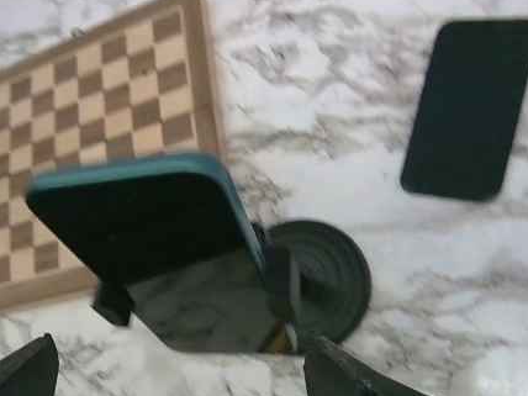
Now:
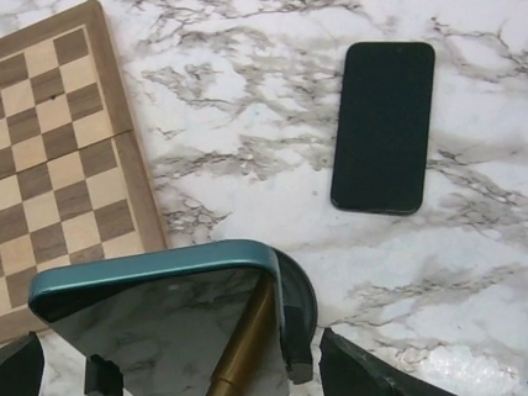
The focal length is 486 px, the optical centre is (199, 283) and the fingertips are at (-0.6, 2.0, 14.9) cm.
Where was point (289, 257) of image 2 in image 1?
[349, 237]
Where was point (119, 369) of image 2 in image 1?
[129, 296]
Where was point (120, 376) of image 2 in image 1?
[128, 301]
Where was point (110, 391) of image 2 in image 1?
[112, 307]
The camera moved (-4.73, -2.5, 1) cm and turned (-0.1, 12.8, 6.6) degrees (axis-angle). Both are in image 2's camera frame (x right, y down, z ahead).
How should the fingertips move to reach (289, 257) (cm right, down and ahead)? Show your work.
Match in image 1: (349, 237)
Lens distortion: small
Corrected for the turn = (349, 237) rotated by (0.1, -12.8, -6.6) degrees = (230, 228)
Shift in x = 230 - 289 = -59 px
Pixels from centre = 230 - 199 = 31 px
Depth = (focal length * move right - pixels from centre * move ahead) / shift = (486 * (-4.73) - 31 * 1) / (-59) = (-2298.78 - 31) / (-59) = -2329.78 / (-59) = 39.5 cm
Right of the camera = (x - centre x) * depth / focal length = (289 - 199) * 39.5 / 486 = 7.3 cm
Down from the camera = (y - centre y) * depth / focal length = (257 - 283) * 39.5 / 486 = -2.1 cm
Offset = (right, down, depth) - fingertips = (7.3, -2.1, 39.5) - (-0.6, 2.0, 14.9) = (7.9, -4.1, 24.6) cm
Between the fingers? no
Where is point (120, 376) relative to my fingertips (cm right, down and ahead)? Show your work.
Match in image 1: (128, 301)
Lens distortion: small
Corrected for the turn = (128, 301) rotated by (0.1, -12.8, -6.6) degrees = (14, 316)
Shift in x = 14 - 120 = -106 px
Pixels from centre = 14 - 199 = -185 px
Depth = (focal length * move right - pixels from centre * move ahead) / shift = (486 * (-4.73) - (-185) * 1) / (-106) = (-2298.78 - (-185)) / (-106) = -2113.78 / (-106) = 19.9 cm
Right of the camera = (x - centre x) * depth / focal length = (120 - 199) * 19.9 / 486 = -3.2 cm
Down from the camera = (y - centre y) * depth / focal length = (376 - 283) * 19.9 / 486 = 3.8 cm
Offset = (right, down, depth) - fingertips = (-3.2, 3.8, 19.9) - (-0.6, 2.0, 14.9) = (-2.6, 1.8, 5.0) cm
Between the fingers? no
